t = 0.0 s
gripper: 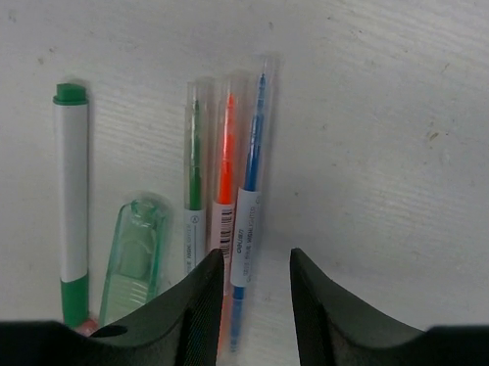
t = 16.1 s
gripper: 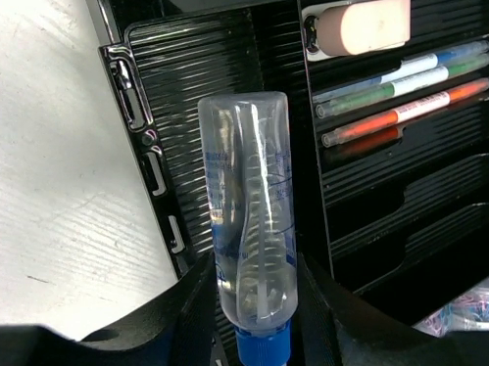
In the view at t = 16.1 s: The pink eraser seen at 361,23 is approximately 0.9 inches in width.
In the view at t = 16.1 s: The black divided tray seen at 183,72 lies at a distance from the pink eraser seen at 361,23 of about 3.4 inches.
